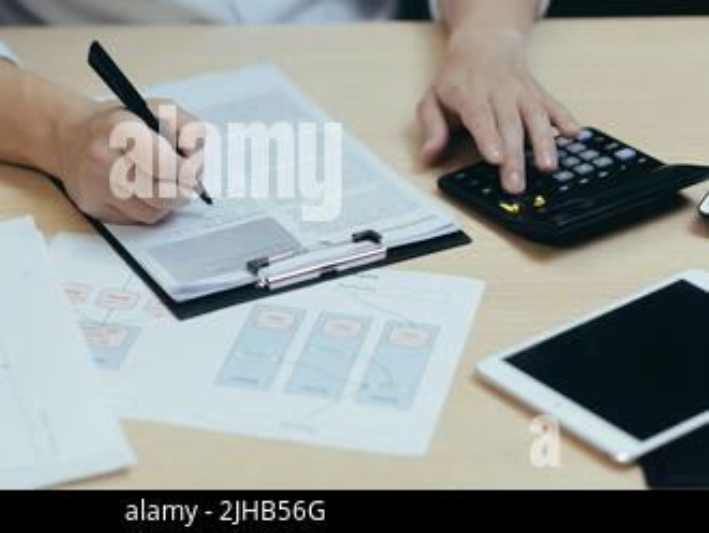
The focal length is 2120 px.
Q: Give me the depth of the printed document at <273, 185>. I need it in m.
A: About 1.46 m.
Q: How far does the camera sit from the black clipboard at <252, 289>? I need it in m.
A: Looks like 1.35 m.
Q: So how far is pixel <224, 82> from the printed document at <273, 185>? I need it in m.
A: Looks like 0.18 m.
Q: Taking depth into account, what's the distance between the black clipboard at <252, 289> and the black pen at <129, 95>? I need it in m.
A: 0.18 m or so.
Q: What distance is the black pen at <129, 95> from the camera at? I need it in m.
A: 1.44 m, roughly.
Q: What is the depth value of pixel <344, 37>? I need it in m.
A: Close to 1.70 m.
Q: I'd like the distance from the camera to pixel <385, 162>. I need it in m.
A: Close to 1.50 m.
